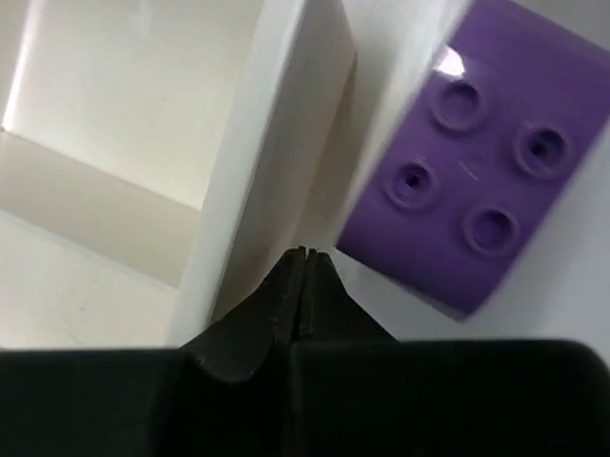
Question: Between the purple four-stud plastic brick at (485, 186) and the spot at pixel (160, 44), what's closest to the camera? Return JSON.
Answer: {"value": "purple four-stud plastic brick at (485, 186)"}

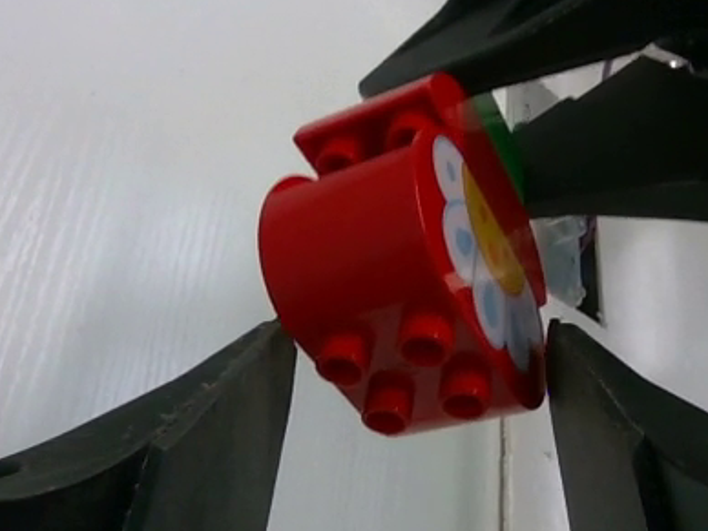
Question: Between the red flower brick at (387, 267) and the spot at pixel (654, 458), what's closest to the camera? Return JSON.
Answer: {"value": "spot at pixel (654, 458)"}

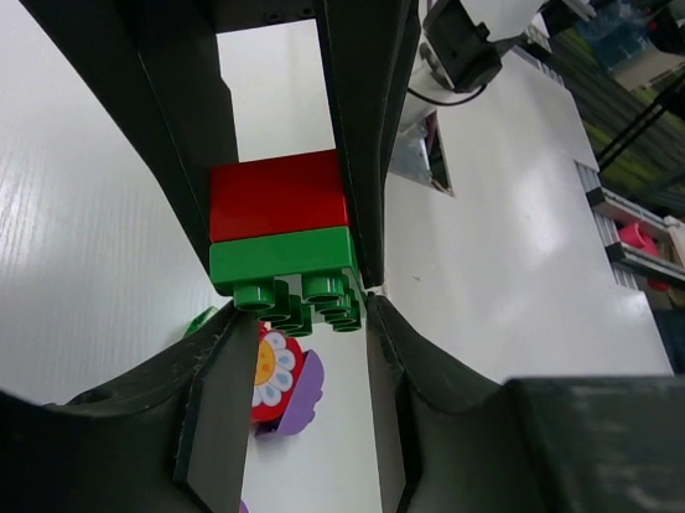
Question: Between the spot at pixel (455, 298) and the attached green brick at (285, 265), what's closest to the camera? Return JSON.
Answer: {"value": "attached green brick at (285, 265)"}

